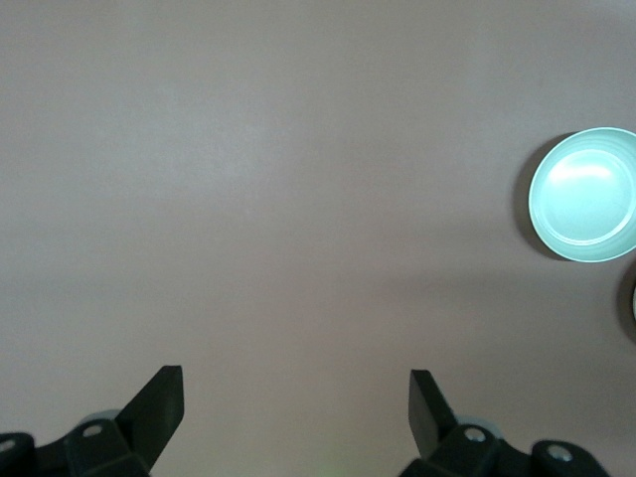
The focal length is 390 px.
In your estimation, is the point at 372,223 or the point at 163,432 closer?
the point at 163,432

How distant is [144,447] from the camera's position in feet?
0.395

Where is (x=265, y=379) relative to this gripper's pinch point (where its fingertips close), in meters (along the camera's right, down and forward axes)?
(-0.084, 0.170, 0.490)

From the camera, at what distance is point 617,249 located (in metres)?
0.578

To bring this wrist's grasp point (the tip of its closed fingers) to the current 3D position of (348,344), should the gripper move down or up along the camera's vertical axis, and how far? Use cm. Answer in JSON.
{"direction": "down", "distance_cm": 10.6}

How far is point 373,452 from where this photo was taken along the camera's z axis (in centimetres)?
66.6

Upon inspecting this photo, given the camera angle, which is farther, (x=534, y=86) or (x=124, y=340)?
(x=124, y=340)

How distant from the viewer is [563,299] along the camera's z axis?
614mm

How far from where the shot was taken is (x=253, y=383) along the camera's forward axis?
2.152 feet

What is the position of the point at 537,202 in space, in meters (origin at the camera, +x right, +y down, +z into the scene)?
(0.326, -0.061, 0.578)

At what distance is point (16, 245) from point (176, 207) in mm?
283

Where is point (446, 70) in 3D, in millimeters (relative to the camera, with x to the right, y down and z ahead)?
(186, -257, 568)

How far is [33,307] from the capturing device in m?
0.651

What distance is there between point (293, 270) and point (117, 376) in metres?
0.363

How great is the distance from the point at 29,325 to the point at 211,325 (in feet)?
1.044

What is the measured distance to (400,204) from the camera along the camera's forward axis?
60.1 centimetres

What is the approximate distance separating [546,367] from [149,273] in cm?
67.3

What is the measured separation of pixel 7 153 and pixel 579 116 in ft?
2.927

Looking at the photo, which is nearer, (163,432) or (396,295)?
(163,432)

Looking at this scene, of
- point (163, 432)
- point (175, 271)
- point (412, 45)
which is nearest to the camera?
point (163, 432)

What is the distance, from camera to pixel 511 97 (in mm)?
571

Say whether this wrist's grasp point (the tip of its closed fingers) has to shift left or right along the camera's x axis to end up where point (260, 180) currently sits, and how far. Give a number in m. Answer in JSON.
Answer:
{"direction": "left", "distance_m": 0.084}

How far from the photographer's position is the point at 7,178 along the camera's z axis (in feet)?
2.029

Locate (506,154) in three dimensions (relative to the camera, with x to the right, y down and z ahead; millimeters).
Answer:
(282, -134, 583)

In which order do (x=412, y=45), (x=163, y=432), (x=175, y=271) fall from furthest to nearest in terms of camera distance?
1. (x=175, y=271)
2. (x=412, y=45)
3. (x=163, y=432)

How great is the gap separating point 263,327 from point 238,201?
21.2 cm

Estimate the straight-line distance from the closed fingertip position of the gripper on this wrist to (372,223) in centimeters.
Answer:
46.1
